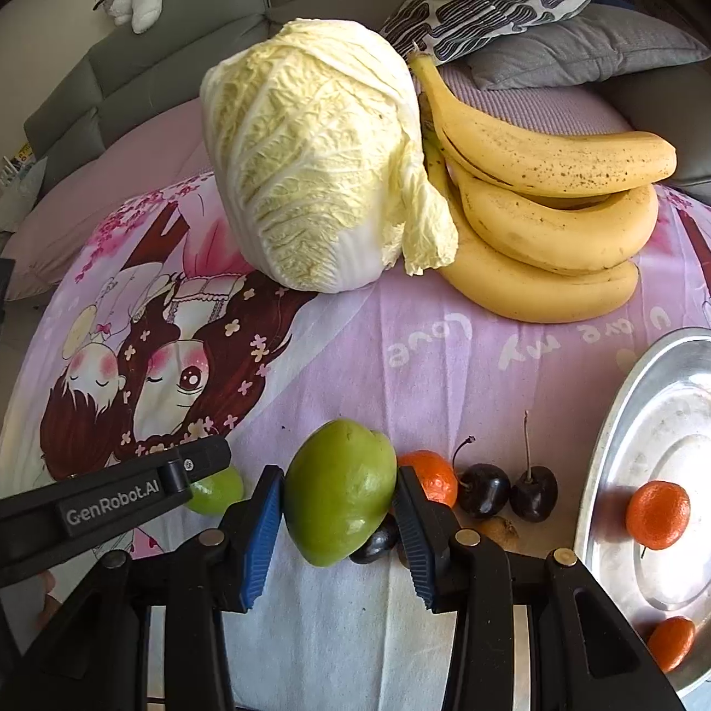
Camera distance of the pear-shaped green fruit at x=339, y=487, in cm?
The pear-shaped green fruit at x=339, y=487 sits about 10.5 centimeters away.

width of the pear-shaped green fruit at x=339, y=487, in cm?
3.7 centimeters wide.

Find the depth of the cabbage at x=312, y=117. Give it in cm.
It's about 9.0 centimeters away.

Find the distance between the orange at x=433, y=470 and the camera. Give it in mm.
I'd estimate 146 millimeters.

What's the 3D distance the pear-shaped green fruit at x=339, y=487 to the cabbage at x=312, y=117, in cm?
It comes to 12.8 centimeters.

